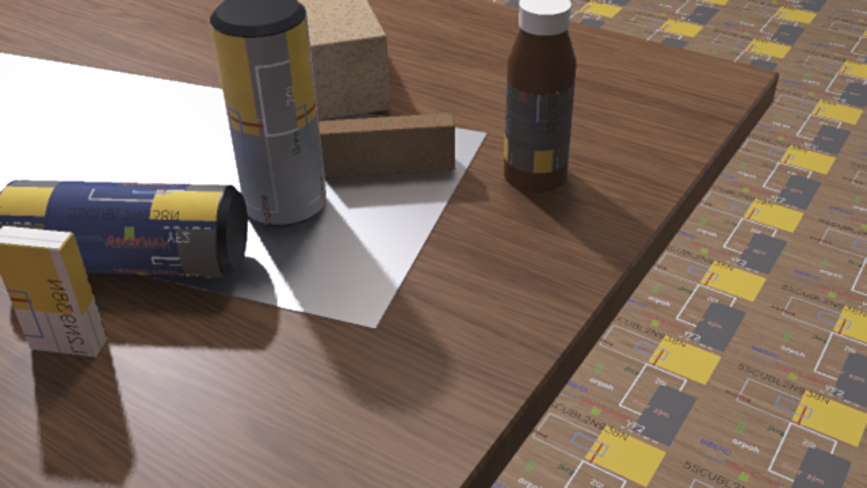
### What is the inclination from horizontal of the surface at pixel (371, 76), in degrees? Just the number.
90

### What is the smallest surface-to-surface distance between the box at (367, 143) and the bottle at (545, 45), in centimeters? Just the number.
3.2

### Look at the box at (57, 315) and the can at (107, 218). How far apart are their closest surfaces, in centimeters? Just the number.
3.3

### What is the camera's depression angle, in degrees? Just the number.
38

